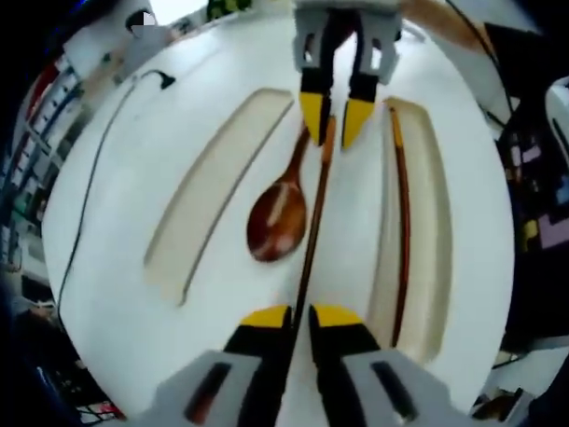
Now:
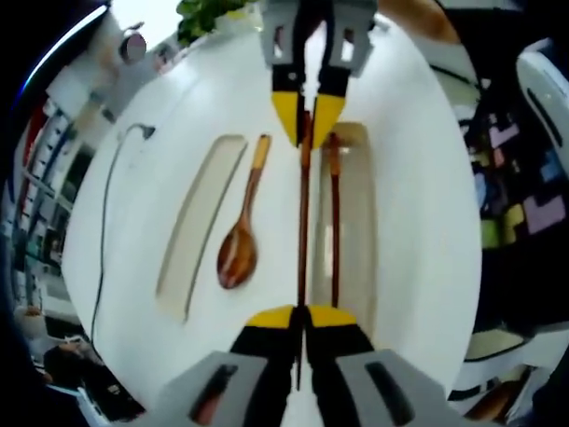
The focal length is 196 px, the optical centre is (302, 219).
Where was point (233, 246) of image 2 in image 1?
[277, 208]
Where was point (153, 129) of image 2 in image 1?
[172, 79]
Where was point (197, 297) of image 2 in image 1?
[204, 276]
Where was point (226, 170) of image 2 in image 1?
[265, 122]
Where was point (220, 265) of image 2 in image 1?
[252, 231]
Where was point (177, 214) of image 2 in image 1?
[192, 165]
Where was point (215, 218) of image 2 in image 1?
[247, 173]
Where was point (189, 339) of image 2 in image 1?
[185, 333]
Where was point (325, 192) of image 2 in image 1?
[388, 164]
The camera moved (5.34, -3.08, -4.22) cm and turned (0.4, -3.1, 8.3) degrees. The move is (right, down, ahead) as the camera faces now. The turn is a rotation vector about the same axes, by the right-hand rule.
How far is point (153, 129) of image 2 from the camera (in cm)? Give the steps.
Match in image 1: (172, 79)
Lens distortion: too large to triangulate
Depth ≈ 30.8 cm
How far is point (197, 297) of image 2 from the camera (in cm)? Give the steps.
Match in image 1: (204, 276)
Lens distortion: too large to triangulate
Depth ≈ 17.7 cm
